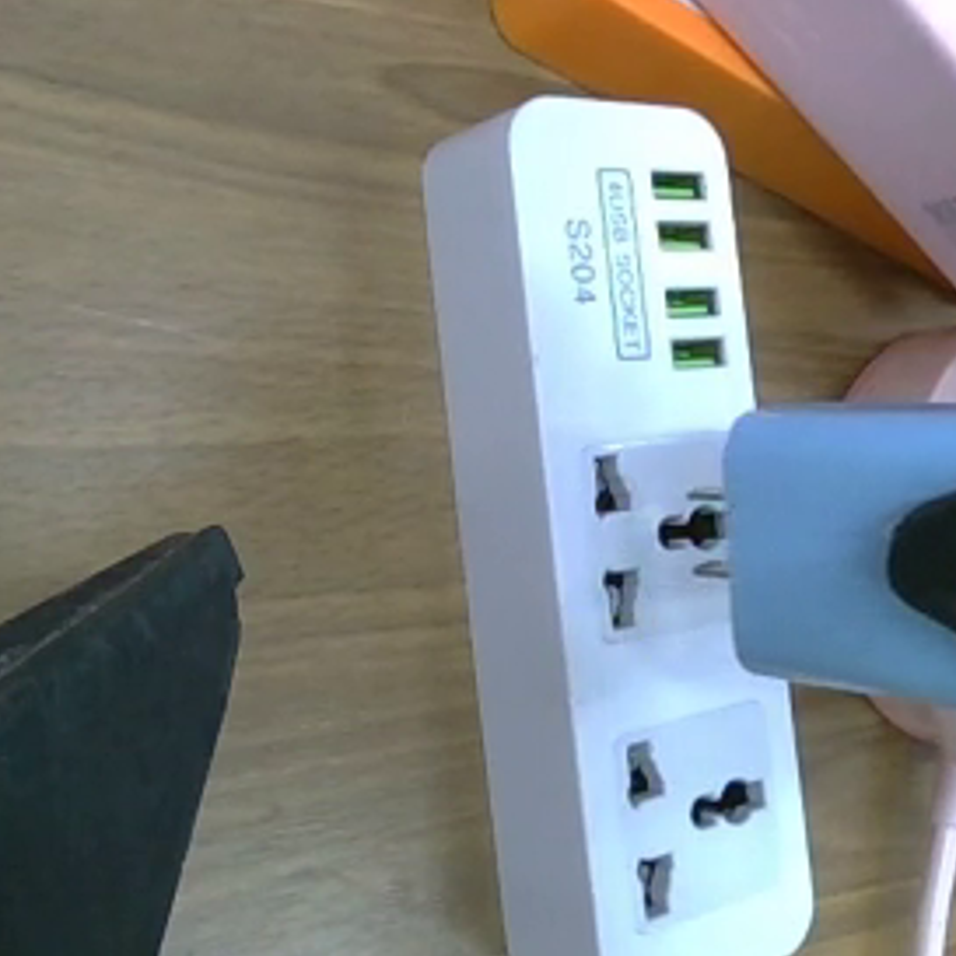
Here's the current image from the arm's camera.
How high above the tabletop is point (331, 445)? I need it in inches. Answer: Measured up from the tabletop, point (331, 445) is at 0 inches.
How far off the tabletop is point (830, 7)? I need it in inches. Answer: Point (830, 7) is 2 inches above the tabletop.
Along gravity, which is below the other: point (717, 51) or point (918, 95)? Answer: Of point (717, 51) and point (918, 95), point (717, 51) is lower.
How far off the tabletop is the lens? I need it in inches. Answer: The camera is 9 inches above the tabletop.
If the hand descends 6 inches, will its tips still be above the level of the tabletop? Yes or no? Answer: No.
